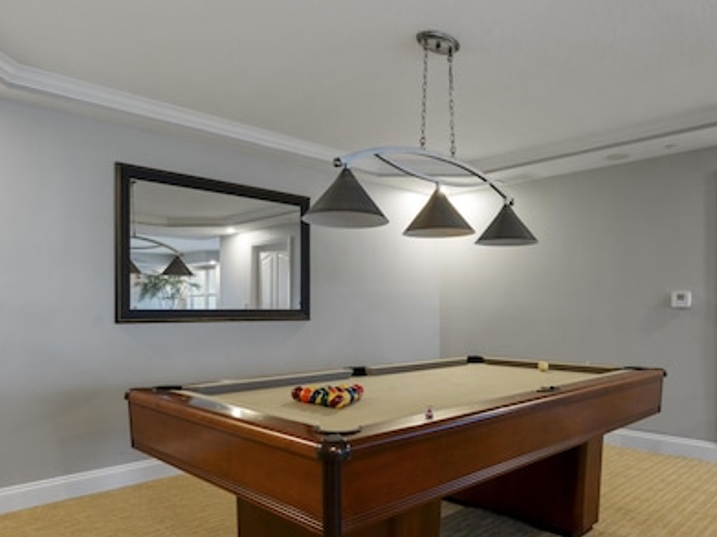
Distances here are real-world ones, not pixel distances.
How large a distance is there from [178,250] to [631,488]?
10.8 ft

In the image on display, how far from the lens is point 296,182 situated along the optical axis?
441 centimetres

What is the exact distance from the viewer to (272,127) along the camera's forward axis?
12.8 ft

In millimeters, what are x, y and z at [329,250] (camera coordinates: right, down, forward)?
(-229, -139, 4576)

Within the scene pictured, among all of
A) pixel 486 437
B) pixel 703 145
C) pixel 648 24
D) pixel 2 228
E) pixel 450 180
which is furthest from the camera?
pixel 450 180

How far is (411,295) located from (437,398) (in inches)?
122

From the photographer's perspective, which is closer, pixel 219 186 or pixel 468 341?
pixel 219 186

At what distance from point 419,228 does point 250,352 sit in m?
1.94

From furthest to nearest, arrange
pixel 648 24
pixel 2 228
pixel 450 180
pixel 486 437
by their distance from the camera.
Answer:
pixel 450 180
pixel 2 228
pixel 648 24
pixel 486 437

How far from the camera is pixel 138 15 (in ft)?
8.28

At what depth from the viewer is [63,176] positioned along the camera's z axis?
3.36m

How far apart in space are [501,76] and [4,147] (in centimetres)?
274

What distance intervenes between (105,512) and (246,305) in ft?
5.20

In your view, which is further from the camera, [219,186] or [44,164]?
[219,186]

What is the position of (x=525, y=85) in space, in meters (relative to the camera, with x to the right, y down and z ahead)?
(0.96, -1.03, 3.09)

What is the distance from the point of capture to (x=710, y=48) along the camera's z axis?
8.50 feet

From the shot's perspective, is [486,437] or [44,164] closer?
[486,437]

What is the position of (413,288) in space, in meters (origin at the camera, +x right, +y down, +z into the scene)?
(0.55, 0.21, 5.23)

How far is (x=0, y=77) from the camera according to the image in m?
2.95

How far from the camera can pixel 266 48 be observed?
277 centimetres

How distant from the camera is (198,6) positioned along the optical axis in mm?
2429

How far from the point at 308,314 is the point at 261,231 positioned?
741 millimetres

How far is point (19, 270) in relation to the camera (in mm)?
3167
